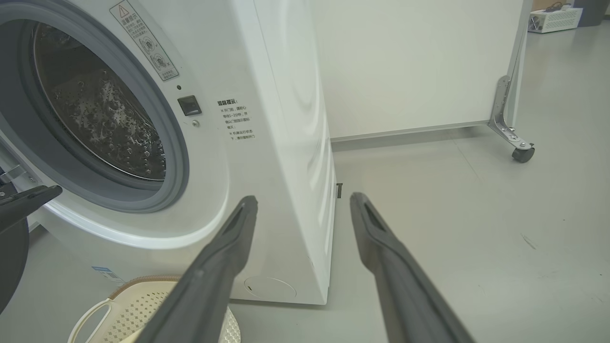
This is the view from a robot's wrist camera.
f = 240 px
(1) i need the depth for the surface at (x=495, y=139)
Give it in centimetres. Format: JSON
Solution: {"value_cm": 87.4}
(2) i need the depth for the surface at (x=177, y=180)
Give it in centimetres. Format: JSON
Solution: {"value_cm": 35.3}
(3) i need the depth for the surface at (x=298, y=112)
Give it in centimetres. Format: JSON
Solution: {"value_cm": 37.5}
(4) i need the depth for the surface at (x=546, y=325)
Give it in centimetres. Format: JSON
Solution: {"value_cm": 40.6}
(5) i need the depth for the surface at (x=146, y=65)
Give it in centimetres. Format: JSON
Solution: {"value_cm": 25.5}
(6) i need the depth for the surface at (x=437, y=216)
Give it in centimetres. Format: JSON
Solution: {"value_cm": 65.9}
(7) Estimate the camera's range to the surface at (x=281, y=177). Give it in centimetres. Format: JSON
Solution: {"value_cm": 29.9}
